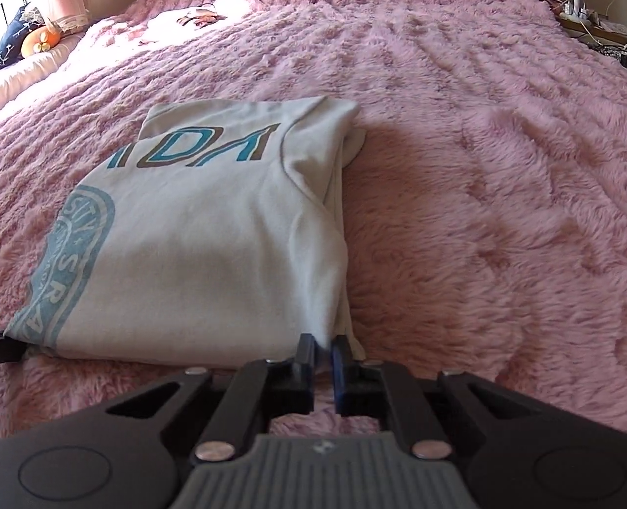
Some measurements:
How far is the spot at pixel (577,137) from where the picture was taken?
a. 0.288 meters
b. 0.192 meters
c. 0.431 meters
a. 0.288 meters

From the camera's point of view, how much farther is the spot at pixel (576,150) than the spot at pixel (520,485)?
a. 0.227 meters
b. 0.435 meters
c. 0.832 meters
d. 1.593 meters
a. 0.227 meters

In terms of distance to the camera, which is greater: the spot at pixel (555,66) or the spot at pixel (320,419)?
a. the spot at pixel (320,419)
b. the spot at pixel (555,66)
b. the spot at pixel (555,66)

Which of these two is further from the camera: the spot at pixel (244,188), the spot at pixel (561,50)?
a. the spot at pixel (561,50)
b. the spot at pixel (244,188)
a. the spot at pixel (561,50)

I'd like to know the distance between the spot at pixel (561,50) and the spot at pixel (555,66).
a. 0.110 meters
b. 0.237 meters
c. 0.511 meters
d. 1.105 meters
b. 0.237 meters

